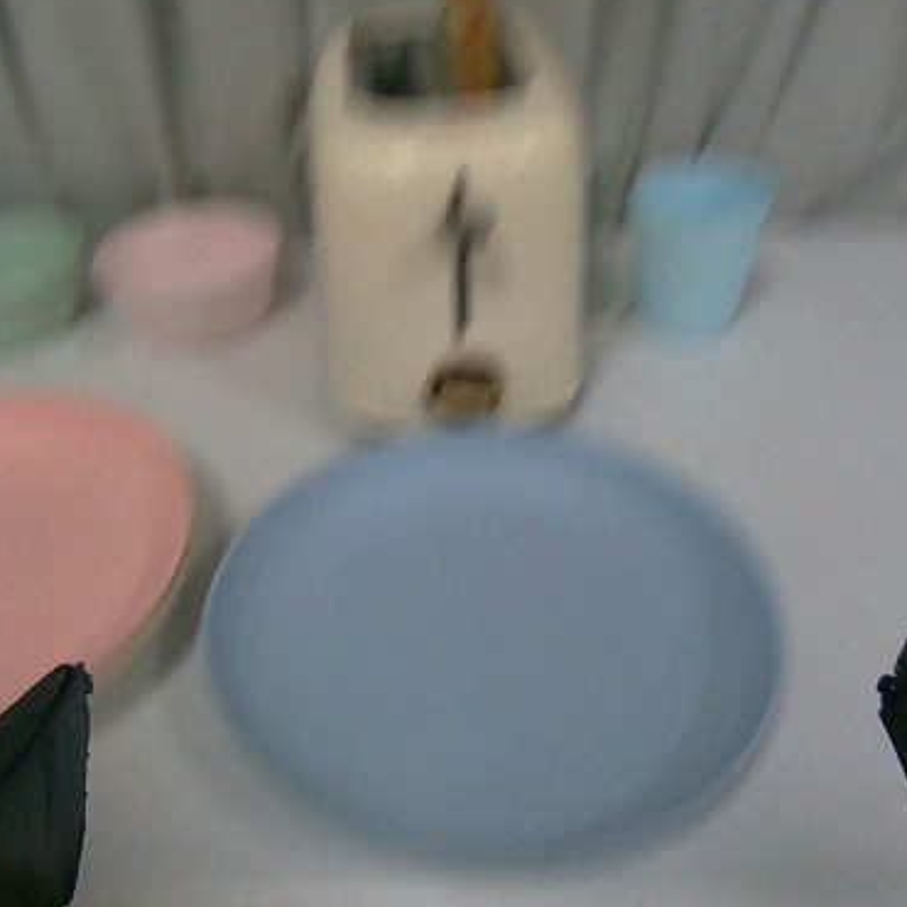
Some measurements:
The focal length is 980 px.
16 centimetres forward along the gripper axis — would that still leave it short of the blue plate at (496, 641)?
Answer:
yes
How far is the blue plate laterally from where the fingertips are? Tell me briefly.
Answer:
4.3 centimetres right, approximately.
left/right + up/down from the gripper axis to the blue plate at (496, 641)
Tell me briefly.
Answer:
The gripper should go 4.3 centimetres right and 19.9 centimetres down.
